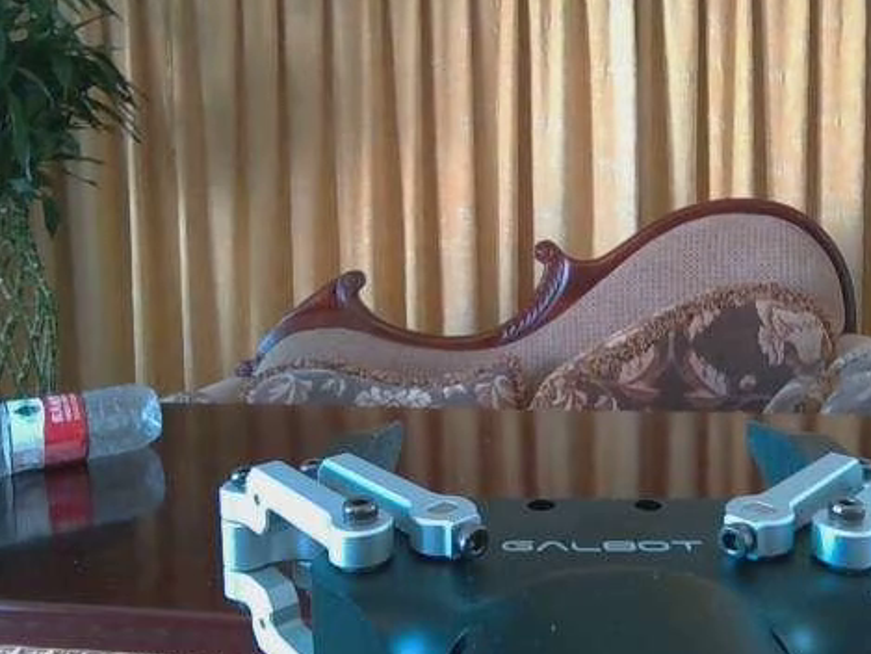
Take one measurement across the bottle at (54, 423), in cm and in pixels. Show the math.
Actual size ≈ 5.8 cm
Opposite edges: (50, 397), (61, 463)
Apparent size = √((61 - 50)² + (463 - 397)²) = 67 px
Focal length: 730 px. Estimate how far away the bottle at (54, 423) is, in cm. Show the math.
Distance from the camera = focal length · actual size / apparent size = 730 · 5.8 / 67 = 63.2 cm
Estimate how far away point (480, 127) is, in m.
2.536
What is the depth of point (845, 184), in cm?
242.8
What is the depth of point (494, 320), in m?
2.559
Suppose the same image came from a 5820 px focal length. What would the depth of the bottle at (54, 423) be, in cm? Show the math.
Distance from the camera = focal length · actual size / apparent size = 5820 · 5.8 / 67 = 503.8 cm
